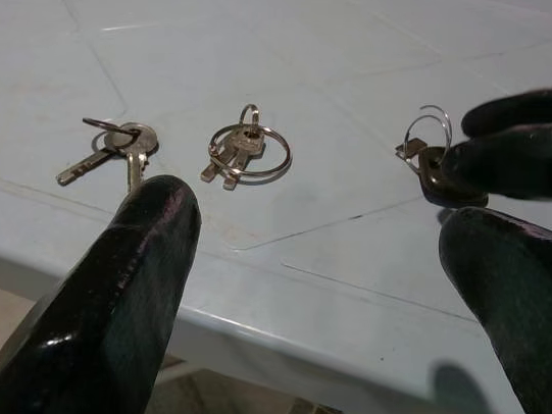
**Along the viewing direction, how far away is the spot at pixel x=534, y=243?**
about 7.4 centimetres

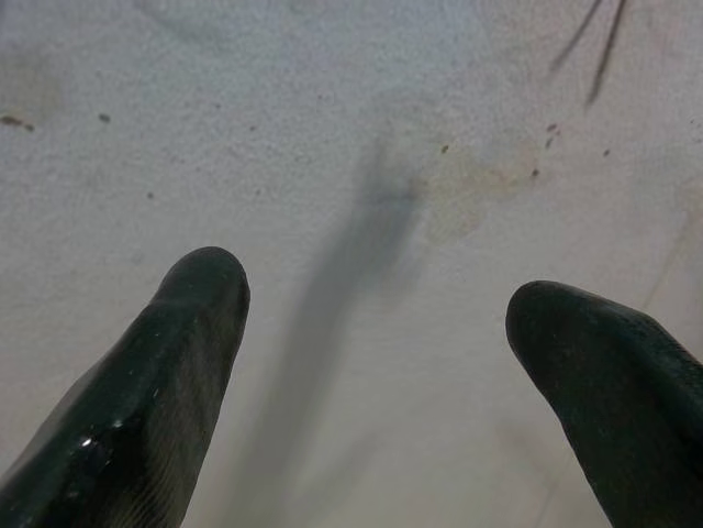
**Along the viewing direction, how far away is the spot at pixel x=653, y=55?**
about 24.3 centimetres

